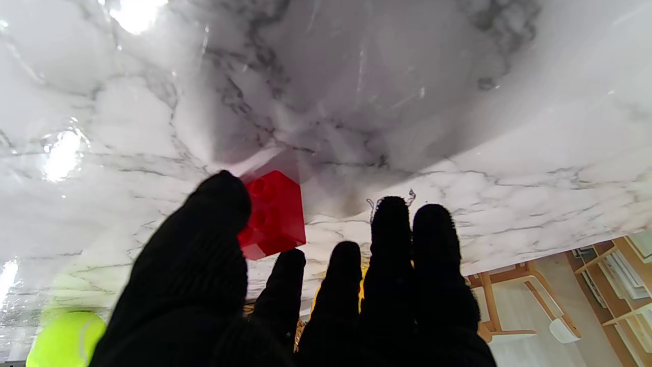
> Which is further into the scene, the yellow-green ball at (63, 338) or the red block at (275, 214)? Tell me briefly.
The yellow-green ball, I'd say.
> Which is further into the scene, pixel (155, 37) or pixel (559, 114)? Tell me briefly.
Pixel (559, 114), I'd say.
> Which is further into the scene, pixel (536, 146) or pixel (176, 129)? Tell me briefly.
Pixel (536, 146), I'd say.
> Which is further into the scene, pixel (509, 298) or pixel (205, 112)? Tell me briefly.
Pixel (509, 298), I'd say.
